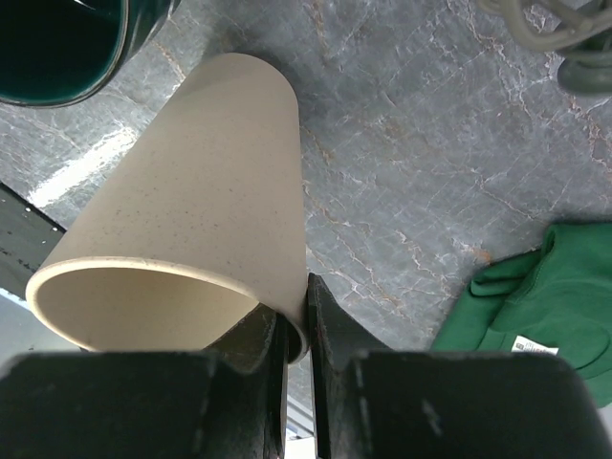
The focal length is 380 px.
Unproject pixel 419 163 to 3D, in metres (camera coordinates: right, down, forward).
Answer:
(0.071, -0.042, 0.232)

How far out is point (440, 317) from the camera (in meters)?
0.346

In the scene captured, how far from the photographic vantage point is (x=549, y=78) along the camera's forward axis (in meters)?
0.193

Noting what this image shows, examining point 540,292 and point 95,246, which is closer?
point 95,246

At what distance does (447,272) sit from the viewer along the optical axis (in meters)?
0.301

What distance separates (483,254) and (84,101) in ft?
0.951

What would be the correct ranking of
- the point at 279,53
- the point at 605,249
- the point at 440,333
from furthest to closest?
the point at 440,333 > the point at 605,249 > the point at 279,53

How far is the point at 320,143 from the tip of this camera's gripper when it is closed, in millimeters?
108

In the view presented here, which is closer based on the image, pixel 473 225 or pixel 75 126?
pixel 75 126

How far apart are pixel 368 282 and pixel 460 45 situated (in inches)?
7.49

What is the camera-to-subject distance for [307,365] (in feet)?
1.404

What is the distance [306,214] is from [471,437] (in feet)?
0.783

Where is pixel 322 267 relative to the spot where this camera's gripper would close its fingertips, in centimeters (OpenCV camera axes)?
(1.7, 0.9, 15.6)

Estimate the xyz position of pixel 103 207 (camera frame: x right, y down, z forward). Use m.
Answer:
(-0.056, -0.006, 0.105)

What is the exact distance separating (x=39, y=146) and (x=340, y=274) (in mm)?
232

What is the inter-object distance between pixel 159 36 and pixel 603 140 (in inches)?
9.96

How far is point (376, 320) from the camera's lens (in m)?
0.355

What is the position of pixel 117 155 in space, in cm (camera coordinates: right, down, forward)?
(-12.1, -4.9, 24.1)

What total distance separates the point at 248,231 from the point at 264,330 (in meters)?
0.030

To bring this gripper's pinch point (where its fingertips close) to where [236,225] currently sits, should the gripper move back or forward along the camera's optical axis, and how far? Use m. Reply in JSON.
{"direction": "back", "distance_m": 0.044}

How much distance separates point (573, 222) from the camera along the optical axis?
258mm

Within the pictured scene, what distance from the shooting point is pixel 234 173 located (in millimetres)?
118

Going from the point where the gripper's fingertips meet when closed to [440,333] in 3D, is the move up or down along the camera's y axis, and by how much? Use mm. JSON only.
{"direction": "down", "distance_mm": 77}

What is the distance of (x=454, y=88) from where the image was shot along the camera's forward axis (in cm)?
19.9

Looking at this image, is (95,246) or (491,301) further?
(491,301)

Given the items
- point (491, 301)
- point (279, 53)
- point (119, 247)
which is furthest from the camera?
point (491, 301)

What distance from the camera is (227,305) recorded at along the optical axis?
6.63 inches
